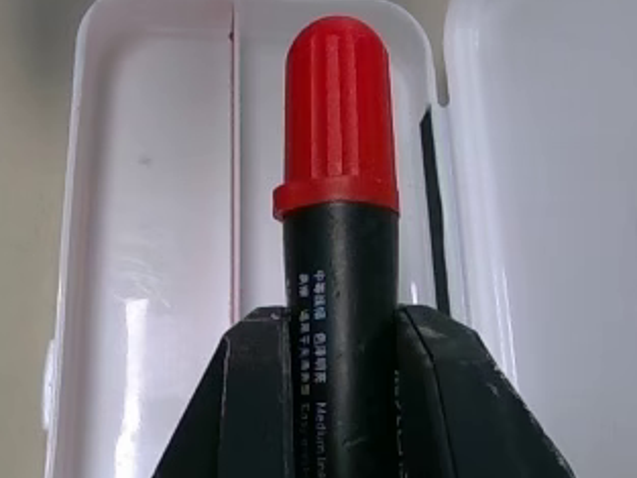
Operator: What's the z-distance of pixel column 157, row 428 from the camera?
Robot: ~16.6 cm.
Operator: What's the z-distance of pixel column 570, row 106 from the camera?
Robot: ~16.6 cm.
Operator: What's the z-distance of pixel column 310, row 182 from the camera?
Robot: ~12.2 cm.
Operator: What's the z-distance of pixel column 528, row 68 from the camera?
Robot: ~18.0 cm.
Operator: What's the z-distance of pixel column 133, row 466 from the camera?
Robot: ~16.2 cm.
